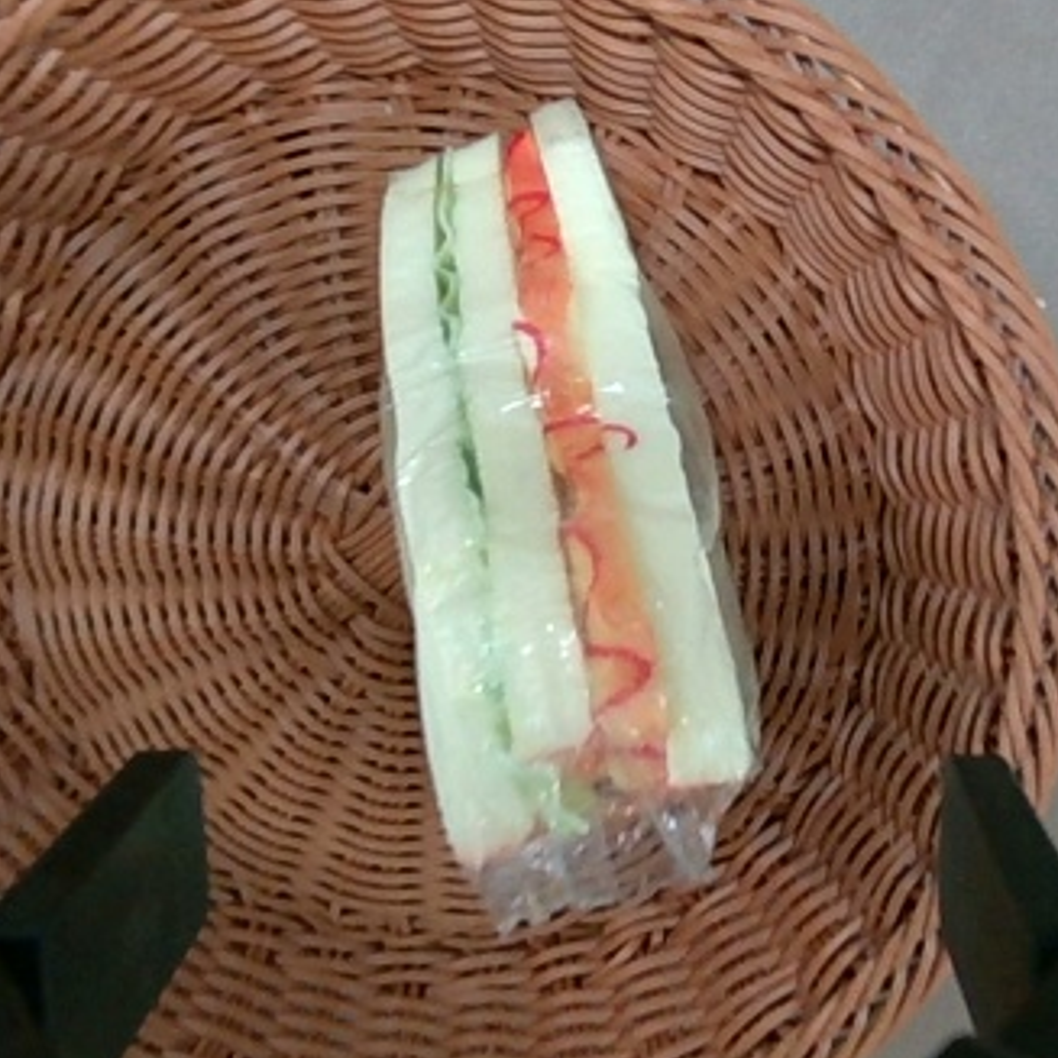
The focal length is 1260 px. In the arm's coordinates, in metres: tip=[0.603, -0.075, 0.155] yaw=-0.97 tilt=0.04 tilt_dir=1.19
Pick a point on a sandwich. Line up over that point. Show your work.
Sandwich: at (554, 503)
Where the gripper would land: (596, 706)
Error right in the image ≈ -0.008 m
Error up in the image ≈ 0.025 m
Image right, in the arm's axes = (cos(yaw), sin(yaw)) = (cos(-0.97), sin(-0.97)) = (0.565, -0.825)
Image up, in the arm's axes = (-sin(yaw), cos(yaw)) = (0.825, 0.565)
Move = error right × image right + error up × image up = -0.008 × (0.565, -0.825) + 0.025 × (0.825, 0.565) = (0.016, 0.021) m
New position = tip + move = (0.603, -0.075) + (0.016, 0.021) = (0.619, -0.054) m
Distance to move = √(0.016² + 0.021²) = 0.026 m
Lined up to begin with (within 0.02 m)? 0.026 ≥ 0.02, so no
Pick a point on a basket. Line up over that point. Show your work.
Basket: at (56, 422)
Where the gripper would land: (596, 706)
Error right in the image ≈ -0.138 m
Error up in the image ≈ 0.025 m
Image right, in the arm's axes = (cos(yaw), sin(yaw)) = (cos(-0.97), sin(-0.97)) = (0.565, -0.825)
Image up, in the arm's axes = (-sin(yaw), cos(yaw)) = (0.825, 0.565)
Move = error right × image right + error up × image up = -0.138 × (0.565, -0.825) + 0.025 × (0.825, 0.565) = (-0.057, 0.128) m
New position = tip + move = (0.603, -0.075) + (-0.057, 0.128) = (0.546, 0.053) m
Distance to move = √((-0.057)² + 0.128²) = 0.140 m
Lined up to begin with (within 0.02 m)? 0.140 ≥ 0.02, so no
